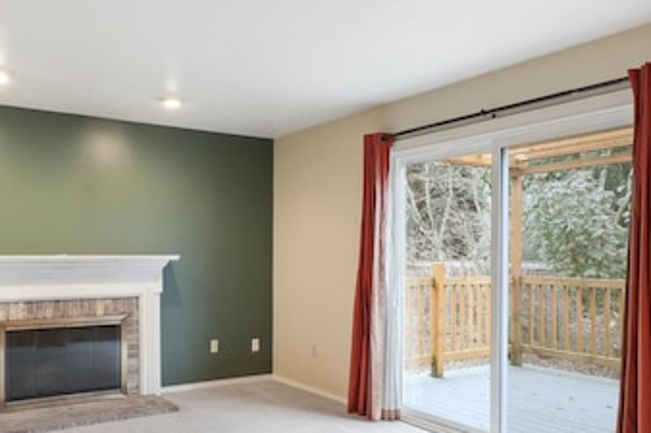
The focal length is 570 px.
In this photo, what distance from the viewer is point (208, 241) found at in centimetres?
539

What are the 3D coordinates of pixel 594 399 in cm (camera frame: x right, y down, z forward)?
(169, 118, 388)

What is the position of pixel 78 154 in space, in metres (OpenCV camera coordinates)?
(-2.13, -0.53, 4.69)

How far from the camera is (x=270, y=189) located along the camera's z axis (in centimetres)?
588

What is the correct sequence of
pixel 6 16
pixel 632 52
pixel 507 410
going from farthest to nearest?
1. pixel 507 410
2. pixel 632 52
3. pixel 6 16

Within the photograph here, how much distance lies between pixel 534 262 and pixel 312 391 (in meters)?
2.37

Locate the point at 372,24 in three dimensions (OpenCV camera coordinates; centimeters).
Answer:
(22, -99, 308)

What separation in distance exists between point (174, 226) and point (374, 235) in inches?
74.7

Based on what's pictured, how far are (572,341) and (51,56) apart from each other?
3661 millimetres

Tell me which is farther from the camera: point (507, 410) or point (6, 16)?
point (507, 410)

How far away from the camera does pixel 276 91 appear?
13.8 feet

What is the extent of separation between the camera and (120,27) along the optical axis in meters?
2.97

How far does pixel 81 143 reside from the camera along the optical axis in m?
4.71

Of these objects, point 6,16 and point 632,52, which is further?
point 632,52

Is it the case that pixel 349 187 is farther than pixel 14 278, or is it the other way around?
pixel 349 187

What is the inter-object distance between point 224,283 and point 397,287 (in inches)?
70.4

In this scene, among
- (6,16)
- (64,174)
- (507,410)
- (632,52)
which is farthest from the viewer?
(64,174)

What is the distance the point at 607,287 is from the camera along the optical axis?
3.53 m

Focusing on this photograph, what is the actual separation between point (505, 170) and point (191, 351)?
3.13 metres

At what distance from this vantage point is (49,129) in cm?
455

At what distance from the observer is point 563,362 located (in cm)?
388

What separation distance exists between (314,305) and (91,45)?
3.04 meters

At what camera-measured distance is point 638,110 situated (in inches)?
124
